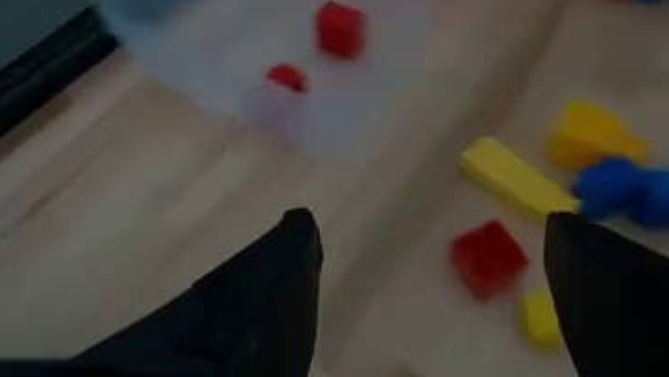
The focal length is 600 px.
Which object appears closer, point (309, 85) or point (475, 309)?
point (475, 309)

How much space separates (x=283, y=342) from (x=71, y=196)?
0.34m

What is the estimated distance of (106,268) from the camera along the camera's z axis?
14.16 inches

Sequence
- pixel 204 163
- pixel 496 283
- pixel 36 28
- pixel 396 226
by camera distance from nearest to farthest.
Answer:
pixel 496 283
pixel 396 226
pixel 204 163
pixel 36 28

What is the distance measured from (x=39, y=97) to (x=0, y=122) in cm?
3.0

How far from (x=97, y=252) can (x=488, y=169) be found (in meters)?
0.24

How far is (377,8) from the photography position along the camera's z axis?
0.43 meters

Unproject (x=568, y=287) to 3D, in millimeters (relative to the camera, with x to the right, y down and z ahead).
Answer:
(38, 16, 95)

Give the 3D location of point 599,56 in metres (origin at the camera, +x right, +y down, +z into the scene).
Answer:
(0.197, -0.098, 0.423)

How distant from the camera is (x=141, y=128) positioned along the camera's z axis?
41.3cm

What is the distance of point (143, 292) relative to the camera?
1.150 feet

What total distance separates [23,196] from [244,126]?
0.14m

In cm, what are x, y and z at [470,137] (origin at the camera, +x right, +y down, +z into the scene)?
(9.1, -3.4, 39.2)

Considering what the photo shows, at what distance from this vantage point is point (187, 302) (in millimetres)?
73

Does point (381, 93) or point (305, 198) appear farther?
point (381, 93)

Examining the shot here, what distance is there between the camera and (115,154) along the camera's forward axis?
403mm

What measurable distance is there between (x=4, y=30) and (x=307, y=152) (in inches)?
65.23

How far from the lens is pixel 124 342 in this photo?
0.211 feet

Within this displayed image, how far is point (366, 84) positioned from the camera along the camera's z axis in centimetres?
42.2

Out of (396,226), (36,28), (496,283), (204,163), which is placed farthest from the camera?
(36,28)

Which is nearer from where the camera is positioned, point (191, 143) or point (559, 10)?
point (191, 143)

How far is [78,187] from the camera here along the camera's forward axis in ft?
1.28

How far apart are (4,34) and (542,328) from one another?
1805 mm
